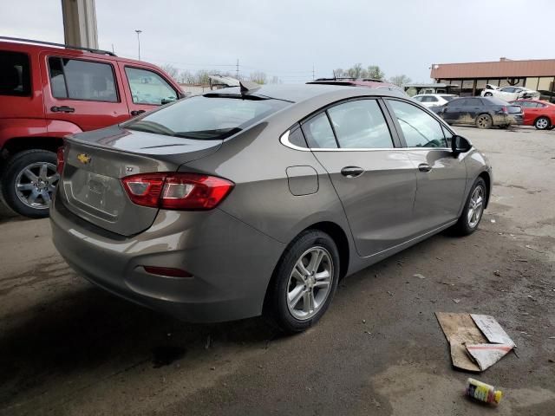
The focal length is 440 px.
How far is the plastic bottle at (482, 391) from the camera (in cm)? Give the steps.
Edges: (466, 386), (501, 399)
Real size ≈ 19.4 cm
Size in the image = sqrt((501 - 466)^2 + (399 - 386)^2) = 37 px
Distance = focal length * real size / size in the image = 440 * 19.4 / 37 = 230.7 cm
